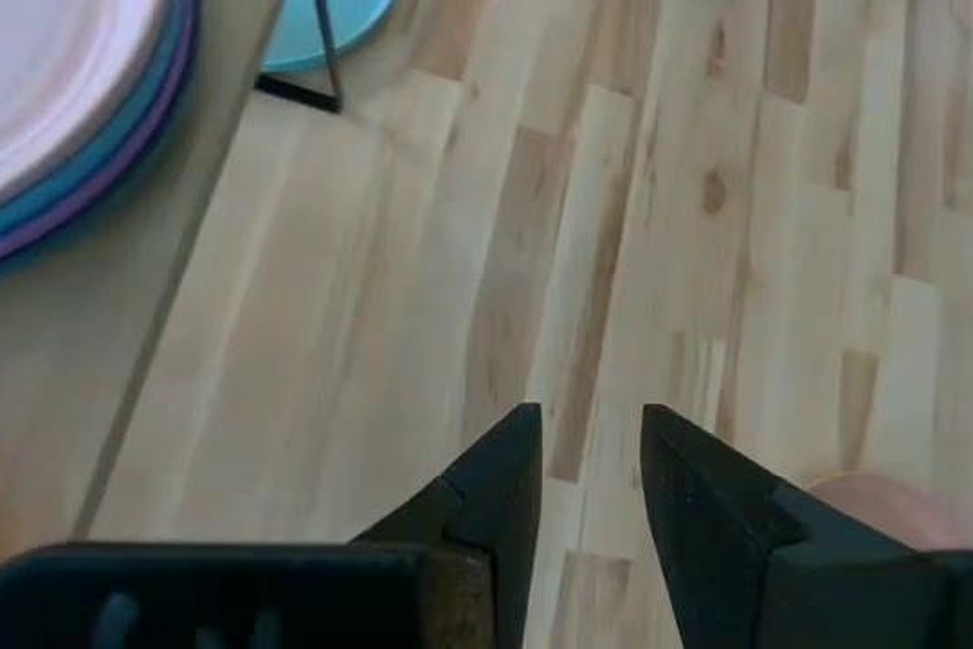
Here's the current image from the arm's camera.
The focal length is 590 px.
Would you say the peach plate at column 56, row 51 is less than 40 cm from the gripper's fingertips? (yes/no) Yes.
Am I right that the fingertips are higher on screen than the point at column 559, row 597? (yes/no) Yes.
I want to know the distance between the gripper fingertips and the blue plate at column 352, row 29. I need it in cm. 38.5 cm.
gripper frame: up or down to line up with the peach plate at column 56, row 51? Up.
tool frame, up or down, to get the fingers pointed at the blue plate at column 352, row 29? Up.
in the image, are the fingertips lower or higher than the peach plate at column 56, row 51 Lower.
